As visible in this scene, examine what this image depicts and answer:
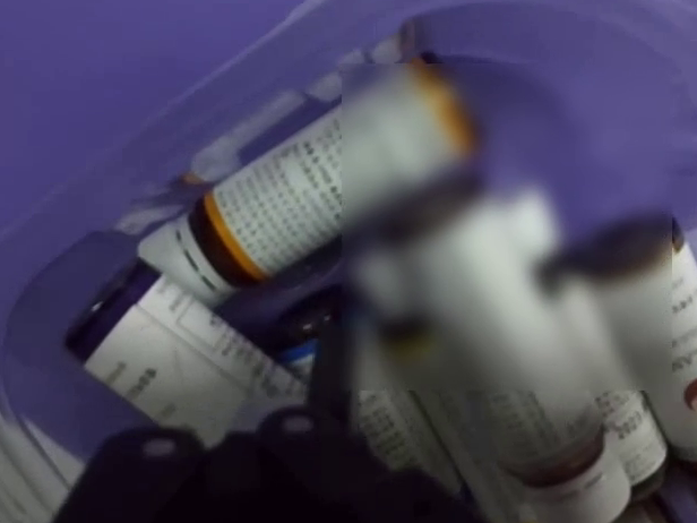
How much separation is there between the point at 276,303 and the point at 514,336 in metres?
0.063

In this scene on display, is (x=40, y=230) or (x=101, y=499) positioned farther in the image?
(x=40, y=230)

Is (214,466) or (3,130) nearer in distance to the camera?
(214,466)

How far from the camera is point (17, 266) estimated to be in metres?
0.205

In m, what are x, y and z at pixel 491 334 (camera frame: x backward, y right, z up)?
(-0.161, 0.028, -0.014)

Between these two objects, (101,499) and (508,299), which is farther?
(508,299)

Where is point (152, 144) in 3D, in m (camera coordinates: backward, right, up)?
(-0.197, -0.045, 0.027)

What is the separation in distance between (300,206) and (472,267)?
4.0cm

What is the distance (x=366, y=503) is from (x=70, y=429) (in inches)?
5.54

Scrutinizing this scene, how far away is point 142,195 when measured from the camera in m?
0.198

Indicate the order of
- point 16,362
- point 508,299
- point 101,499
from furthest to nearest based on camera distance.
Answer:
point 16,362
point 508,299
point 101,499

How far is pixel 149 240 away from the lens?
18.3cm

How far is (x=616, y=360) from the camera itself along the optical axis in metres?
0.188

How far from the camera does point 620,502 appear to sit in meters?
0.173

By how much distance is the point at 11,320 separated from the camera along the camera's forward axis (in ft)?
0.683

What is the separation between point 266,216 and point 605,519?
0.314ft

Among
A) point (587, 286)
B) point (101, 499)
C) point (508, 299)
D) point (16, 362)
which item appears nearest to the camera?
point (101, 499)

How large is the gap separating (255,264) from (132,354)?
0.032m

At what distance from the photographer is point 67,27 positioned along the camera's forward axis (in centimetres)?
19.1

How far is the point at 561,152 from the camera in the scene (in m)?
0.194

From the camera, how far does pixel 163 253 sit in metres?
0.183

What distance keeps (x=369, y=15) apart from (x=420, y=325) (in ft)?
0.218

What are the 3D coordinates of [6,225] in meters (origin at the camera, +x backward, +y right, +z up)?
(-0.202, -0.081, 0.008)
